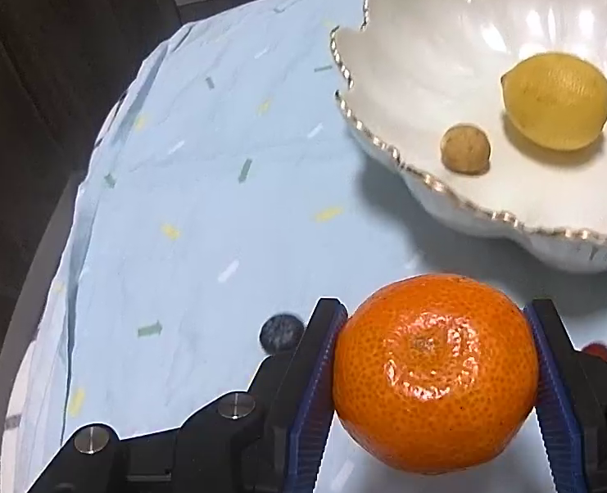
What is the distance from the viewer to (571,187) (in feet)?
0.773

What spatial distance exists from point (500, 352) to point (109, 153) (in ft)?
1.021

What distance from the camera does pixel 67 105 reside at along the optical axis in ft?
2.850

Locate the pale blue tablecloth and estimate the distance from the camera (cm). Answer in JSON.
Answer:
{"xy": [194, 232], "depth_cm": 28.0}

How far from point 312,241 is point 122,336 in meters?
0.112

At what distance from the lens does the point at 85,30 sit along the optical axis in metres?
0.733

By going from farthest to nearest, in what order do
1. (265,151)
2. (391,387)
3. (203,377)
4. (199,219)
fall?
1. (265,151)
2. (199,219)
3. (203,377)
4. (391,387)

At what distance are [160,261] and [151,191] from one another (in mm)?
55

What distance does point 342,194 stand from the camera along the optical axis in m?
0.275

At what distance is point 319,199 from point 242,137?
7.9 cm

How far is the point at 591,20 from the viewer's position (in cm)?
29.3

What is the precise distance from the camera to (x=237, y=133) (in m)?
0.324

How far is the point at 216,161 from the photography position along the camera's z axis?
0.310 meters

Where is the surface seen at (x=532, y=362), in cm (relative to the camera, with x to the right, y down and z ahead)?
(4.4, 2.4, 9.1)

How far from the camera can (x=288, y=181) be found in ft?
0.946

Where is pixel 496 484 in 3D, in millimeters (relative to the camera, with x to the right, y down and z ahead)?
(67, 93, 168)

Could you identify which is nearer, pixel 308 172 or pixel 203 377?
pixel 203 377

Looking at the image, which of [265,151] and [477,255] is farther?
[265,151]

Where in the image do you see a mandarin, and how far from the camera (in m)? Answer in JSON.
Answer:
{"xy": [437, 380], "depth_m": 0.088}
